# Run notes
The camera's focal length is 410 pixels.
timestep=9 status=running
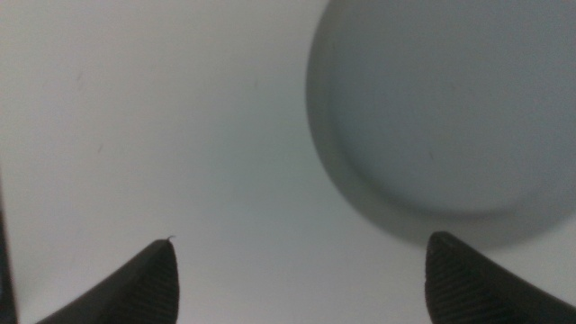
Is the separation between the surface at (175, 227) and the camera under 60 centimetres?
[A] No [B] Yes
[B]
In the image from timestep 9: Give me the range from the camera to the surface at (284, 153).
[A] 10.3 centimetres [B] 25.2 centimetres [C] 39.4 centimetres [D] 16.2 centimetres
[B]
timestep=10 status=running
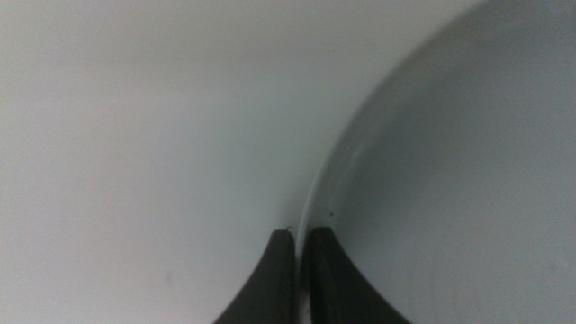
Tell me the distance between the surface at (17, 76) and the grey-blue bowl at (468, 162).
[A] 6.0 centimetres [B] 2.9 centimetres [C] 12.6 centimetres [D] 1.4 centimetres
[C]
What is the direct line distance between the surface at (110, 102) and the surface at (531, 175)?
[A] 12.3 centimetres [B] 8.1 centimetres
[A]
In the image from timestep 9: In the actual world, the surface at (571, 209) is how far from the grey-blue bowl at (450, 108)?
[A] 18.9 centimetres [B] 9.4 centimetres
[B]
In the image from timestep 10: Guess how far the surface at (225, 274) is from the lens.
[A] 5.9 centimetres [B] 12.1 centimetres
[B]
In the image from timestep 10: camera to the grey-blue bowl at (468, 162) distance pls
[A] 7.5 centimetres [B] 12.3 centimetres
[B]
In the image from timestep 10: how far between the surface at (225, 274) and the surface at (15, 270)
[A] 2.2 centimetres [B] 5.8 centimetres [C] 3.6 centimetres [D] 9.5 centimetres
[B]
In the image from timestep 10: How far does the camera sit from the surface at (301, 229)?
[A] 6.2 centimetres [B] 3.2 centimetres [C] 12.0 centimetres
[C]
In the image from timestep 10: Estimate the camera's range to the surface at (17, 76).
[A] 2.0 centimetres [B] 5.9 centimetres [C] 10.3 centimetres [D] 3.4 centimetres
[C]
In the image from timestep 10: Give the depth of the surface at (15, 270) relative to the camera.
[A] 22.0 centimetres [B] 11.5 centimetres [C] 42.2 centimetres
[B]
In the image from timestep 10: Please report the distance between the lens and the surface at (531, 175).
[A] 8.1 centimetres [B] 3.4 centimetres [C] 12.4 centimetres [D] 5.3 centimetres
[C]
